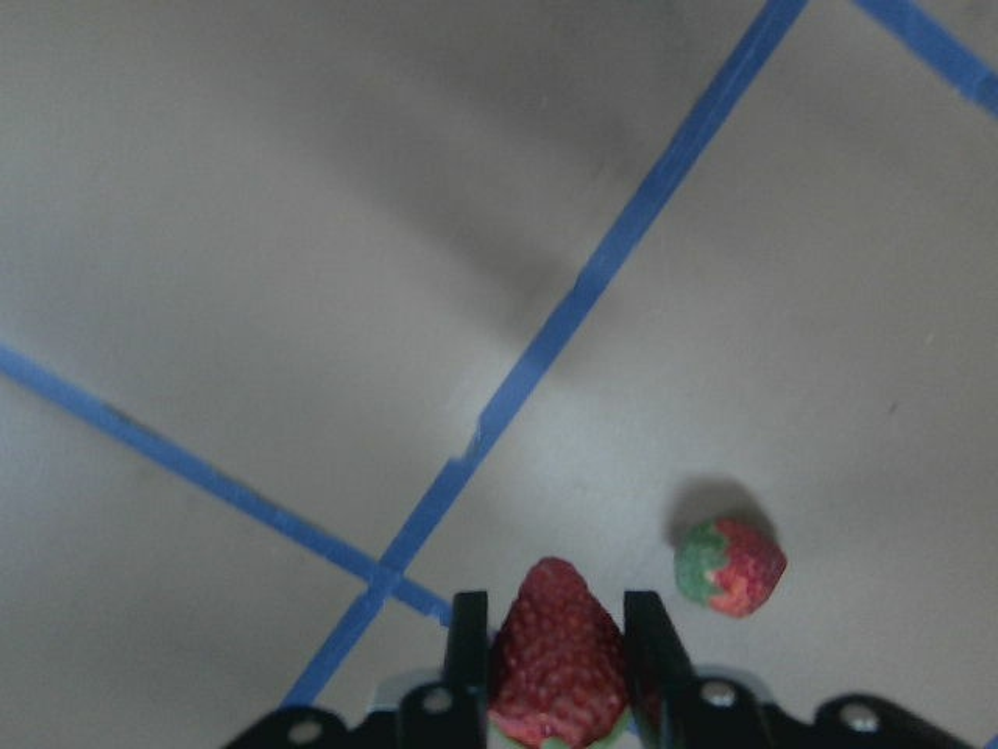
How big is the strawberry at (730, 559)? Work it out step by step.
True span ≈ 3.0 cm
Endpoints: (705, 604), (751, 524)
Span in the image = √((751 - 705)² + (604 - 524)²) = 92 px
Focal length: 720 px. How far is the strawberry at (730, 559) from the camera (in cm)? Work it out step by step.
Depth = focal length · true span / span in the image = 720 · 3.0 / 92 = 23.5 cm
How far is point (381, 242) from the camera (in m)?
0.228
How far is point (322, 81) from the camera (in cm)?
21.5
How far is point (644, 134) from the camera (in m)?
0.218
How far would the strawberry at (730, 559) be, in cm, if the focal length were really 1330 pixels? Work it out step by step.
Depth = focal length · true span / span in the image = 1330 · 3.0 / 92 = 43.4 cm
